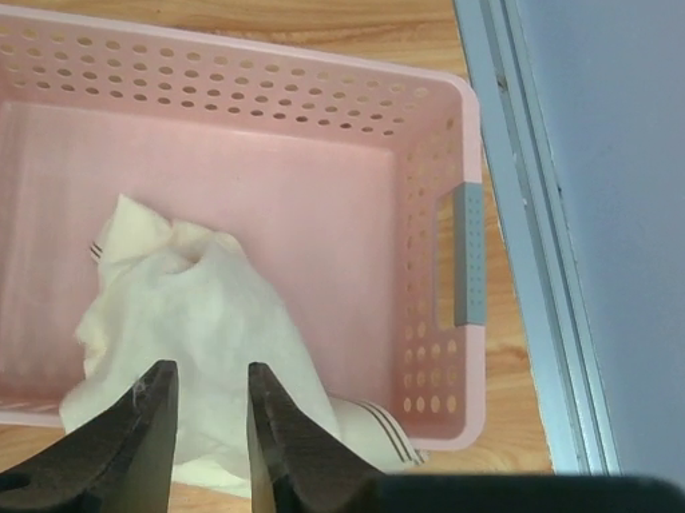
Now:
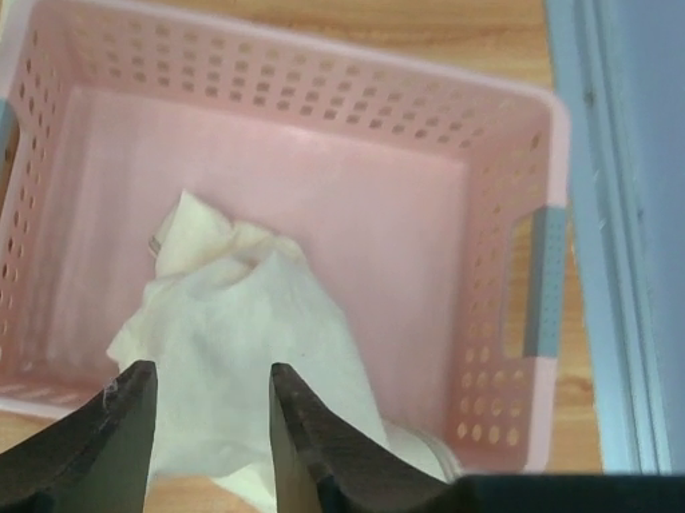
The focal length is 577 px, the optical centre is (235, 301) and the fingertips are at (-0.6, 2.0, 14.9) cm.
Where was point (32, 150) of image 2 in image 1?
out of view
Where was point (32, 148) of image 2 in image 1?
out of view
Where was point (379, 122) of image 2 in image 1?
[304, 117]
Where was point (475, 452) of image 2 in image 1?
[420, 422]
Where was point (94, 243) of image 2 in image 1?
[35, 254]
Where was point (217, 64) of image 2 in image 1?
[145, 71]
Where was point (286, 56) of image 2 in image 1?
[212, 60]
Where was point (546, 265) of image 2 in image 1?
[468, 237]
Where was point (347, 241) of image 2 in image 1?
[283, 232]
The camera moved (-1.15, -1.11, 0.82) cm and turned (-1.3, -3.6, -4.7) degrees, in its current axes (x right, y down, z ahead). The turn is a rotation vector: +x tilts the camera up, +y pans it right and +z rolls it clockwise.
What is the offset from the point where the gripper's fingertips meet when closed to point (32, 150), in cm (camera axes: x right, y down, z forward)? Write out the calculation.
In image 1: out of view, so can't triangulate
Depth by eye ~ 31.7 cm
Right of the camera = (x - centre x) * depth / focal length = (32 - 235) * 31.7 / 577 = -11.2 cm
Down from the camera = (y - centre y) * depth / focal length = (150 - 301) * 31.7 / 577 = -8.3 cm
From the fingertips = (right, down, depth) - fingertips = (-11.2, -8.3, 31.7) - (-0.6, 2.0, 14.9) = (-10.6, -10.3, 16.8) cm
Between the fingers? no
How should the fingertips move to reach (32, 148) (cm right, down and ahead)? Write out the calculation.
In image 1: out of view, so can't triangulate
Depth by eye ~ 31.7 cm
Right of the camera = (x - centre x) * depth / focal length = (32 - 235) * 31.7 / 577 = -11.2 cm
Down from the camera = (y - centre y) * depth / focal length = (148 - 301) * 31.7 / 577 = -8.4 cm
From the fingertips = (right, down, depth) - fingertips = (-11.2, -8.4, 31.7) - (-0.6, 2.0, 14.9) = (-10.6, -10.4, 16.8) cm
Between the fingers? no
